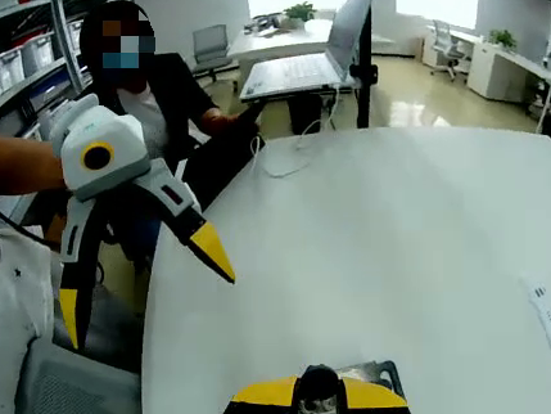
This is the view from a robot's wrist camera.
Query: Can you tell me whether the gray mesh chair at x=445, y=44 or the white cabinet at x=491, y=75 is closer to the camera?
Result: The white cabinet
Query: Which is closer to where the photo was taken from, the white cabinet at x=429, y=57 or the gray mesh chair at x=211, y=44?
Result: The gray mesh chair
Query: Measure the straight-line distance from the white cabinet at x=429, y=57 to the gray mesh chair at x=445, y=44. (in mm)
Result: About 438 millimeters
